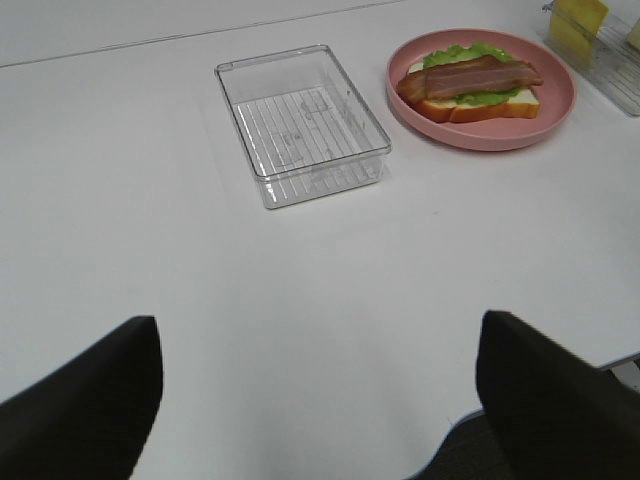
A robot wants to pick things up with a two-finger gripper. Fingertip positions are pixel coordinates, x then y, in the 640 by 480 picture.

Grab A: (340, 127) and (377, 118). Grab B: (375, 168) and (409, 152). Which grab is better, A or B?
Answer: A

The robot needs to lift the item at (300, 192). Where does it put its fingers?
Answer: [[323, 105], [362, 89]]

